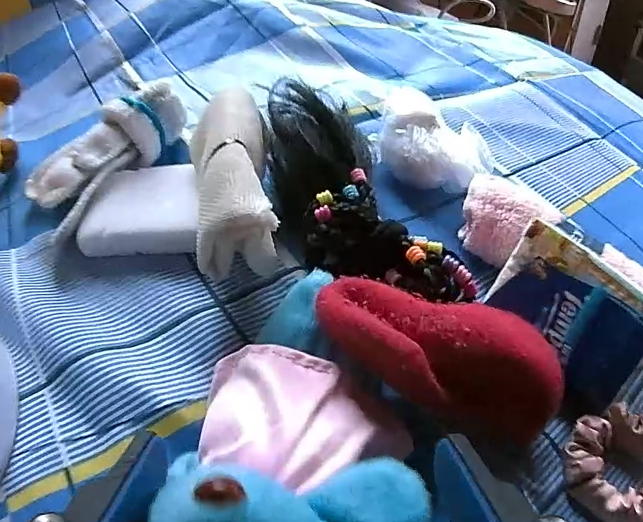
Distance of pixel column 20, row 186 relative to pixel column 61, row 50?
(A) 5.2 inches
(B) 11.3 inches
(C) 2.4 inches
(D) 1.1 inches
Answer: B
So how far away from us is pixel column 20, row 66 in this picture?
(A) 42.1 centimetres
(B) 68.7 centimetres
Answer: A
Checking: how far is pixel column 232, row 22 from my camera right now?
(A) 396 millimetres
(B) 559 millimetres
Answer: A
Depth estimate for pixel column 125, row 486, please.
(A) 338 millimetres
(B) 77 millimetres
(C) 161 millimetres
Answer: B
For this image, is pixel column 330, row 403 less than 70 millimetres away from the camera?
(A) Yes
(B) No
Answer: B
